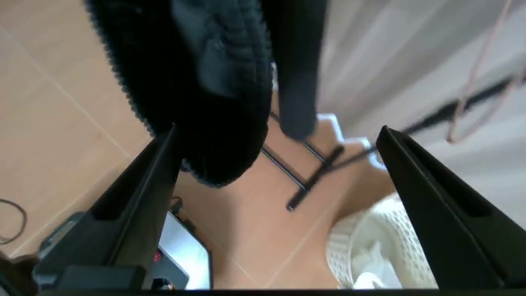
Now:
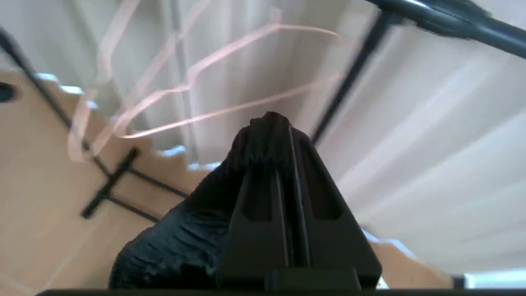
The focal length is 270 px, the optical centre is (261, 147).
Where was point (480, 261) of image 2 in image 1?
out of view
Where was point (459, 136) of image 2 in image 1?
out of view
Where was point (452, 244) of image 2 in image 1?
out of view
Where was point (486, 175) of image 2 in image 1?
out of view
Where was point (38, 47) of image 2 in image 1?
out of view
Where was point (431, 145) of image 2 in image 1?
out of view
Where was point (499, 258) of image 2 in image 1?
out of view
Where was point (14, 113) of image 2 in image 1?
out of view
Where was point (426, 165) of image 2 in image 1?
out of view
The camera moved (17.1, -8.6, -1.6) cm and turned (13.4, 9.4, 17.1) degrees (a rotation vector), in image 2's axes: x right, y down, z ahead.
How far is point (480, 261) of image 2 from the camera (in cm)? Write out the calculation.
Same point in image 1: out of view, so can't triangulate
Depth by eye ≈ 110.9 cm
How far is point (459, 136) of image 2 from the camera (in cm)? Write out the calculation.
Same point in image 1: out of view, so can't triangulate
Depth by eye ≈ 65.5 cm
